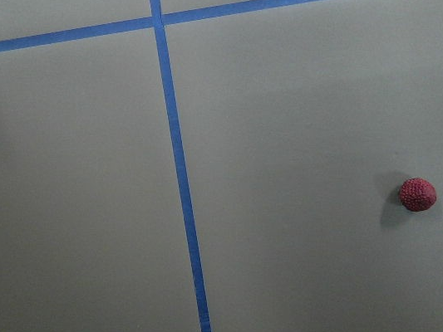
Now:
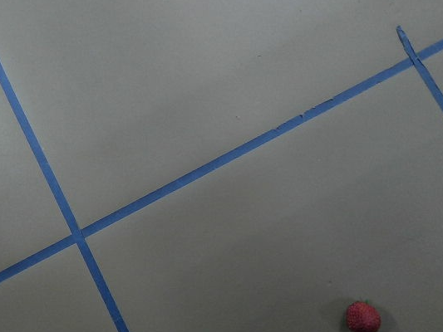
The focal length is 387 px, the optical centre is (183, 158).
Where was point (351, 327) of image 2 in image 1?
[404, 197]
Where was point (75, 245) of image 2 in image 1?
[152, 29]
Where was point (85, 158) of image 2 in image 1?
out of view
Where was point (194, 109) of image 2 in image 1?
out of view
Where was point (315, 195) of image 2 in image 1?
[419, 62]
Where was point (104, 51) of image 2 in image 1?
out of view
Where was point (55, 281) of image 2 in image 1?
[120, 59]
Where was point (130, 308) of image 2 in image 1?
[189, 111]
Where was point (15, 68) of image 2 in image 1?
out of view
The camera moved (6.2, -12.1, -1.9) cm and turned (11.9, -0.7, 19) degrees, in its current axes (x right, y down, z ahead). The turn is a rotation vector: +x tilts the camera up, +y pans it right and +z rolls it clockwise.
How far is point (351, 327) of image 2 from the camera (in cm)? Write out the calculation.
Match in image 1: (404, 197)
Lens distortion: small
Without the rotation = (404, 197) rotated by (-11.9, 0.7, -19) degrees = (430, 201)
Disparity in y = 201 - 327 = -126 px
Pixels from centre = 201 - 158 = 43 px
Depth = (focal length × move down - pixels from centre × move ahead) / disparity = (387 × (-12.1) - 43 × (-1.9)) / (-126) = (-4682.7 - (-81.7)) / (-126) = -4601 / (-126) = 36.5 cm
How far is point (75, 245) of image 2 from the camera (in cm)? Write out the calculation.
Match in image 1: (152, 29)
Lens distortion: small
Without the rotation = (152, 29) rotated by (-11.9, 0.7, -19) degrees = (132, 128)
Disparity in y = 128 - 245 = -117 px
Pixels from centre = 128 - 158 = -30 px
Depth = (focal length × move down - pixels from centre × move ahead) / disparity = (387 × (-12.1) - (-30) × (-1.9)) / (-117) = (-4682.7 - 57) / (-117) = -4739.7 / (-117) = 40.5 cm
